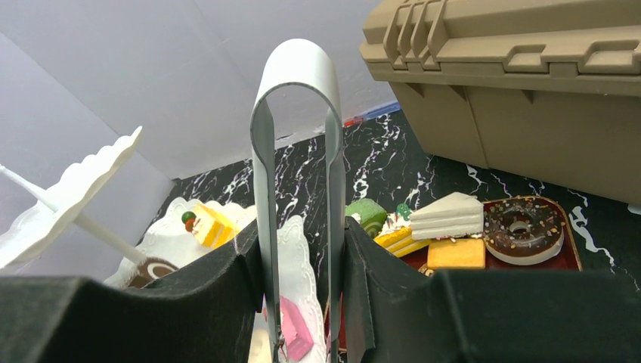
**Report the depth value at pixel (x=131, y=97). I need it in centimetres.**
74.5 cm.

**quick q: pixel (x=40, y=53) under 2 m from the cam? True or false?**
True.

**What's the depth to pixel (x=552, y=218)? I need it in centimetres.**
29.6 cm.

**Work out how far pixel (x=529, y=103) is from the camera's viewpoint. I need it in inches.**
11.0 in.

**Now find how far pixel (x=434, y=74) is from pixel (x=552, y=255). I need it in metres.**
0.196 m.

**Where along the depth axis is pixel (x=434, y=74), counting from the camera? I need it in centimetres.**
30.6 cm.

